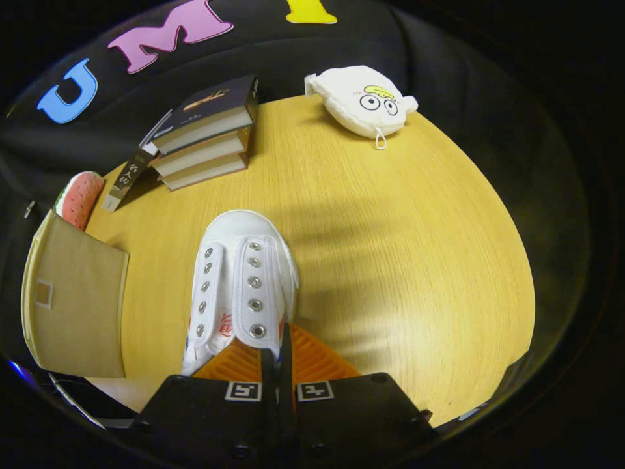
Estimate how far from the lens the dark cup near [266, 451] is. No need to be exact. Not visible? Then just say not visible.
not visible

Give the pixel coordinates of a white shoe. Not visible? Then just say not visible.
[241, 286]

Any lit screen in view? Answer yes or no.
No.

